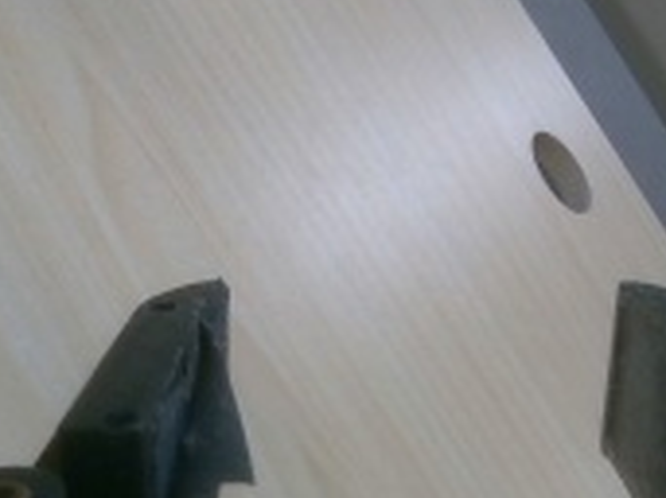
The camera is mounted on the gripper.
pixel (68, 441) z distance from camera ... 7 cm
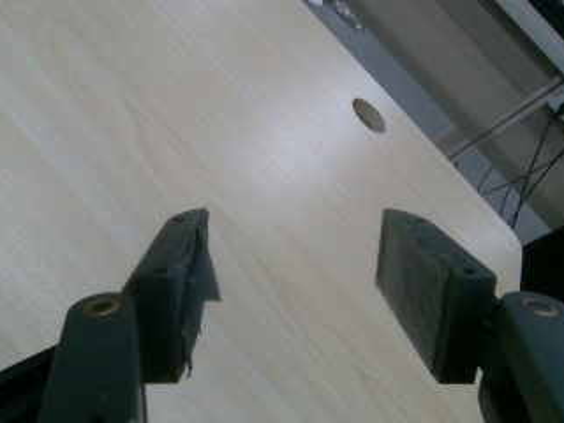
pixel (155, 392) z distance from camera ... 17 cm
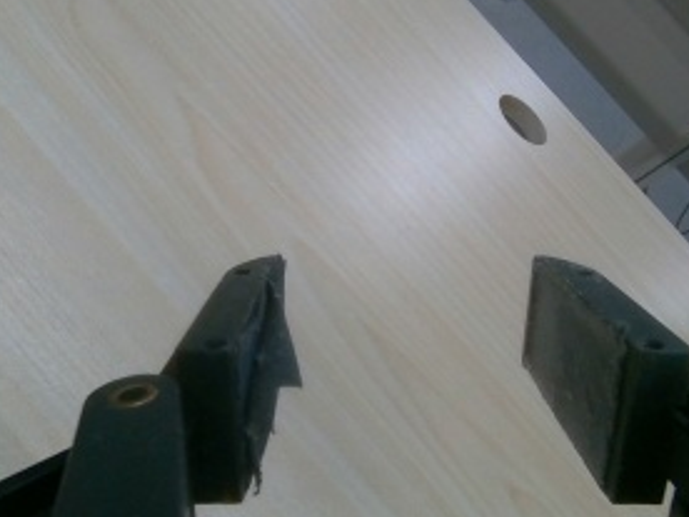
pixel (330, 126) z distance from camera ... 30 cm
